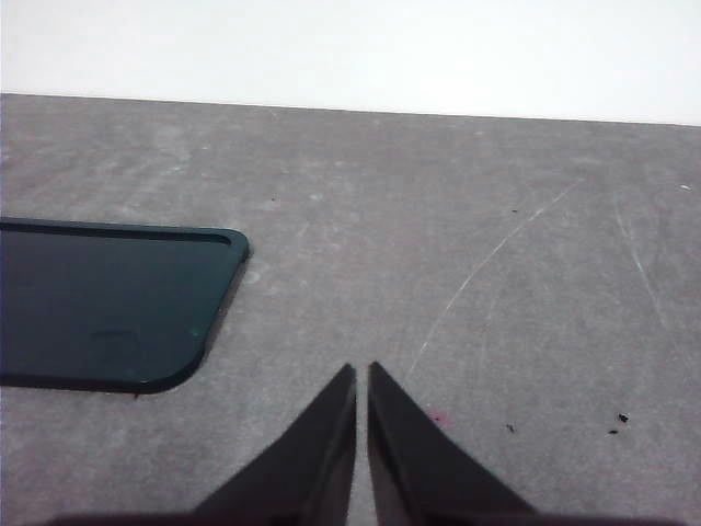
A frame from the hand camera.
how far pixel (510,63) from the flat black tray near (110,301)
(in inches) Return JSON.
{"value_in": 22.0}
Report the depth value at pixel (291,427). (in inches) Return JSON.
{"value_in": 3.5}
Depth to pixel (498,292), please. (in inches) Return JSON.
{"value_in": 13.7}
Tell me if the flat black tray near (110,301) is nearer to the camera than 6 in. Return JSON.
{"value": false}
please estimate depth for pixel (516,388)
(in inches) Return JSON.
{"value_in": 10.7}
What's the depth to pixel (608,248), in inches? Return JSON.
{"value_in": 15.8}
